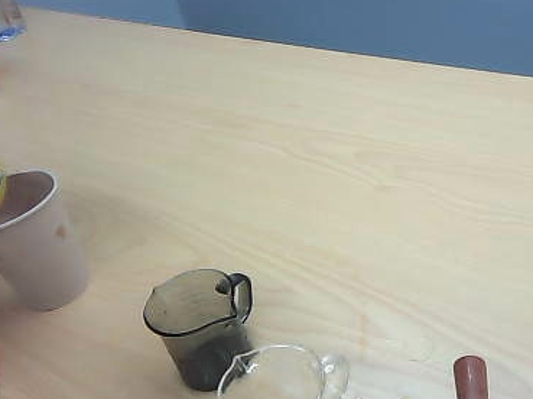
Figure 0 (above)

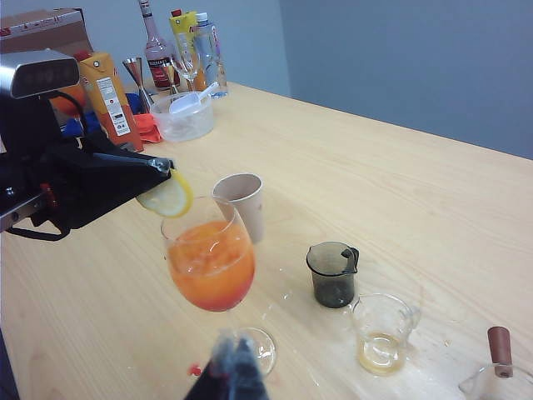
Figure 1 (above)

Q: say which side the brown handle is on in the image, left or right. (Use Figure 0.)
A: right
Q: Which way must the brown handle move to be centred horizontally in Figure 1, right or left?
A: left
